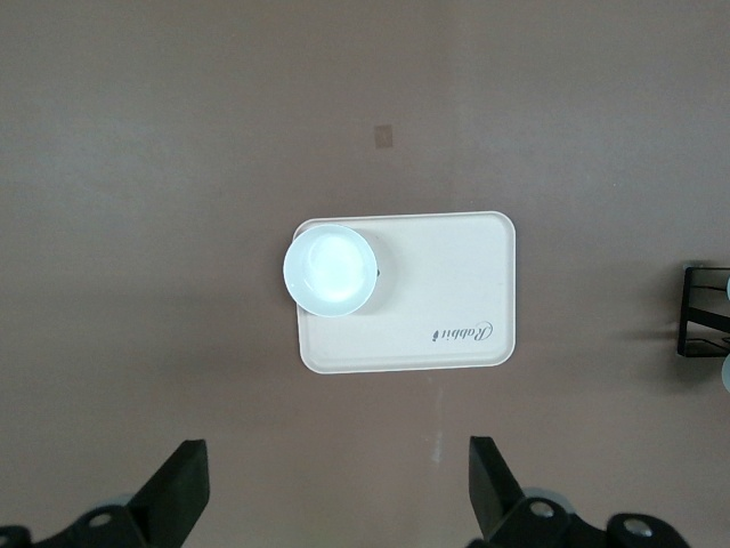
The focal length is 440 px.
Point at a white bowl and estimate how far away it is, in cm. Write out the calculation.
Position in the image: (331, 265)
Endpoints: (284, 270), (376, 270)
Span in pixels = 376 − 284 = 92 px
Physical span ≈ 12.0 cm
Depth = focal length × physical span ÷ span in pixels = 440 × 12.0 ÷ 92 = 57.4 cm
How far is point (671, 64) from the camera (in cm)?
58.2
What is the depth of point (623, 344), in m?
0.637
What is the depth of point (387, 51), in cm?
57.6
